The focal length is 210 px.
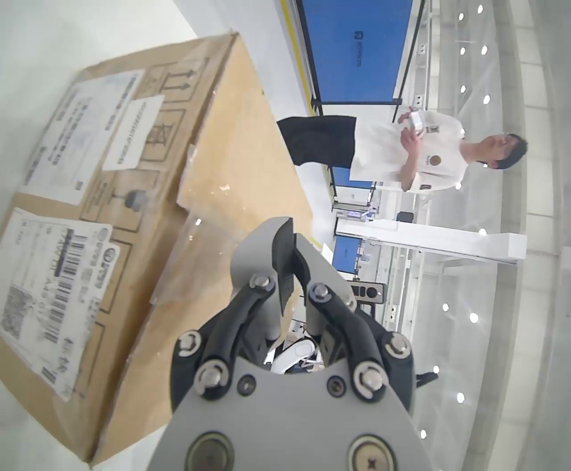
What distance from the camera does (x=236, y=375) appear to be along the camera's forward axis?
0.061m

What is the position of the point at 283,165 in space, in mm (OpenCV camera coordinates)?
(-8, -74, 224)

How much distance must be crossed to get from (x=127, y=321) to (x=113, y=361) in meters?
0.017

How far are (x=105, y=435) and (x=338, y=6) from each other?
2658 mm

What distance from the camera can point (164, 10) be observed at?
223 millimetres

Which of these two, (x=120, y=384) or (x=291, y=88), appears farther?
(x=291, y=88)

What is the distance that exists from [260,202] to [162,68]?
0.113 m

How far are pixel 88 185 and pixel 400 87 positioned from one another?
10.205ft

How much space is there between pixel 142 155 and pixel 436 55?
280.97 inches

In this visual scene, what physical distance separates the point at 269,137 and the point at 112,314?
164 mm

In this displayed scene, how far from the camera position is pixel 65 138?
14.1 cm

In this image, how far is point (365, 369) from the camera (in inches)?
2.37

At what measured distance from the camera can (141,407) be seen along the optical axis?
0.098 meters

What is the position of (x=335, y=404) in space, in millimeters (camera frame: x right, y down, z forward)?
(11, 45, 55)

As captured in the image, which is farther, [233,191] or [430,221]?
[430,221]

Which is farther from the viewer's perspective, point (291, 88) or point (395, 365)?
point (291, 88)

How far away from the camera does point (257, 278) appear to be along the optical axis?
90 mm

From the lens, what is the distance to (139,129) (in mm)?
120

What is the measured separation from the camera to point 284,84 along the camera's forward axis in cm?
201.2

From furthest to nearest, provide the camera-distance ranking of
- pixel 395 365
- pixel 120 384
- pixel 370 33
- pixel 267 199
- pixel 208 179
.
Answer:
pixel 370 33 → pixel 267 199 → pixel 208 179 → pixel 120 384 → pixel 395 365

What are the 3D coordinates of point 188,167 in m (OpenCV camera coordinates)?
(-0.052, -0.034, 0.107)

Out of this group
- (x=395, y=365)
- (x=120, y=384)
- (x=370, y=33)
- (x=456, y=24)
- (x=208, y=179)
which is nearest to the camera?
(x=395, y=365)

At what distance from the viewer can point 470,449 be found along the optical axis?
347.0cm
